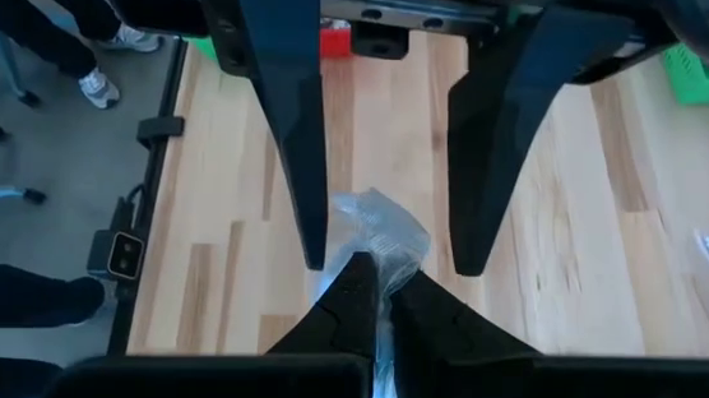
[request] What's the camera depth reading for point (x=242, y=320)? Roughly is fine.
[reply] approx. 412 millimeters
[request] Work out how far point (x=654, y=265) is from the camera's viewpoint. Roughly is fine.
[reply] approx. 390 millimeters
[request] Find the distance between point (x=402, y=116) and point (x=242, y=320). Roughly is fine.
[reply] approx. 282 millimeters
